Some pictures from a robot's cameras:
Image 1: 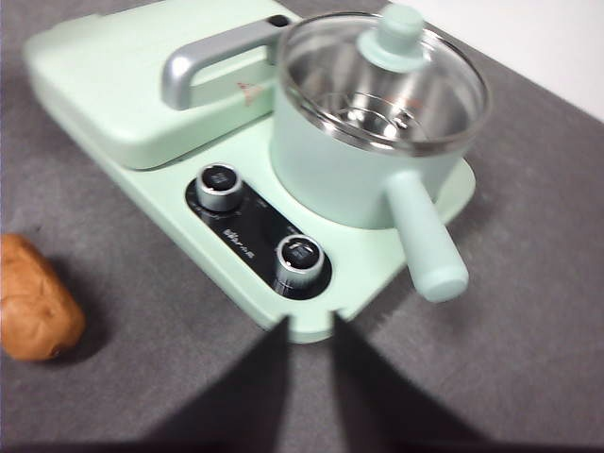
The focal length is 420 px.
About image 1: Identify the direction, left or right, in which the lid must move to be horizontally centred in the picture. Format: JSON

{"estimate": "left"}

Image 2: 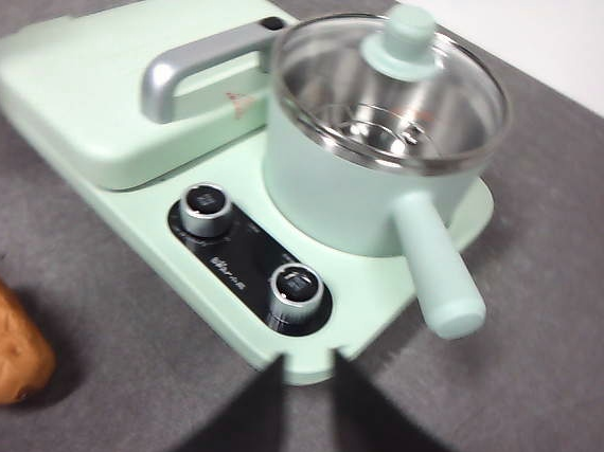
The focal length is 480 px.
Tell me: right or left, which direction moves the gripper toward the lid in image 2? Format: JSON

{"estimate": "right"}

